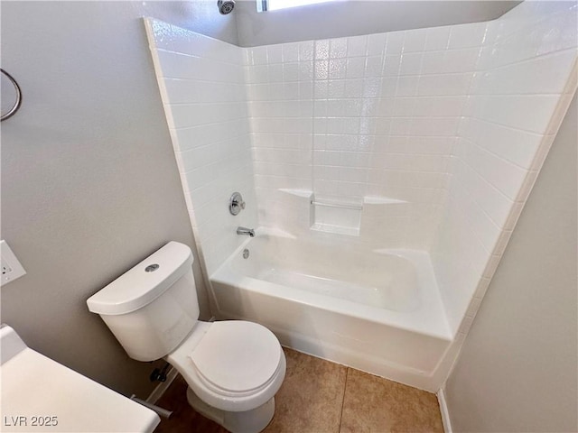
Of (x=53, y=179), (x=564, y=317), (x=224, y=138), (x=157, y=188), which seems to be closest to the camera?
(x=564, y=317)

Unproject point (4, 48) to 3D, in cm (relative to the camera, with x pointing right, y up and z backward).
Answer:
(-71, 42, -59)

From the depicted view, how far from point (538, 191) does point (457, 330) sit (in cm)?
66

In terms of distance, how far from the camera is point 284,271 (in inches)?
76.1

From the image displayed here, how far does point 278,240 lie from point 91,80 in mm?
1401

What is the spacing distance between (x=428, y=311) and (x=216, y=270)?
1.18 meters

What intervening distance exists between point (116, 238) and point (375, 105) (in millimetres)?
1435

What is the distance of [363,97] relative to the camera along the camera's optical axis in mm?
1367

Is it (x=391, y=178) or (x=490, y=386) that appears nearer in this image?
(x=490, y=386)

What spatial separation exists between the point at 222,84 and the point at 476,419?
6.24 feet

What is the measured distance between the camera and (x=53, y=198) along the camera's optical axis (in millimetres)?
726

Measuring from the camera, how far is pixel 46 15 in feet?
2.17

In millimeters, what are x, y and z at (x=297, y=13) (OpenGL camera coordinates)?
(48, 1131, -1335)

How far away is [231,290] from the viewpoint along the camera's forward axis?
1405 millimetres

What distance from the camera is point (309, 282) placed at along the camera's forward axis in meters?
1.85

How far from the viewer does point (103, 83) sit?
0.81 metres

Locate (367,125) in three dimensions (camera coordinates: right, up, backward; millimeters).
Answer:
(465, 541, -1426)

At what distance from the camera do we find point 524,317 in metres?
0.71

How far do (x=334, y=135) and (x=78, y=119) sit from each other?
48.6 inches

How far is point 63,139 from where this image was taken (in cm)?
73

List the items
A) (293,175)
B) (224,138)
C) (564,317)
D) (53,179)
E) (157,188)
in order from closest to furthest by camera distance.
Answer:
(564,317) → (53,179) → (157,188) → (224,138) → (293,175)

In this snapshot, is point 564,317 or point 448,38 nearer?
point 564,317

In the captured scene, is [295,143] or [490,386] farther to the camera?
[295,143]
